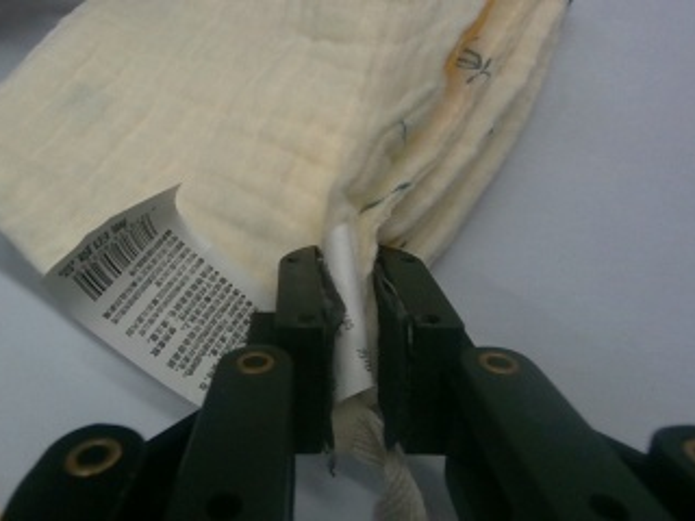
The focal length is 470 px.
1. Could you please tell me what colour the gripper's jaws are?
The gripper's jaws are black.
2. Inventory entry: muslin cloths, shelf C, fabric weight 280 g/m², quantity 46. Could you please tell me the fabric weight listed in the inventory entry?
280 g/m²
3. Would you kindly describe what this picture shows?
A black two-jawed gripper is holding a folded cream-coloured cloth with a printed white label, over a plain pale surface.
4. Camera-to-spot near (155, 294) range in centimetres? Answer in JSON.
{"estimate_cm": 13.0}
5. How far does the camera sit from the spot at (691, 239) in centimetres? Answer in JSON.
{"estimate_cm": 13.7}
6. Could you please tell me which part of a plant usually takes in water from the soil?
The roots usually take in water from the soil.
7. Need the closer of the spot at (437, 200) and the spot at (11, 155) to the camera. Answer in JSON.
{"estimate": "spot at (437, 200)"}
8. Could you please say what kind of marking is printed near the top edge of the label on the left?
A barcode with dark stripes is printed there.
